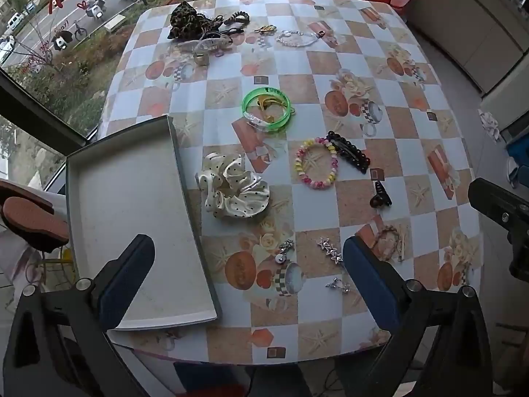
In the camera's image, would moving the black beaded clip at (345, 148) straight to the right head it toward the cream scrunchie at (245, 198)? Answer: No
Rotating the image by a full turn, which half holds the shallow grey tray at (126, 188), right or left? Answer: Left
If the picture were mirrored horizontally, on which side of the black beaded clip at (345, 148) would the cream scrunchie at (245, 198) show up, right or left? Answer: Right
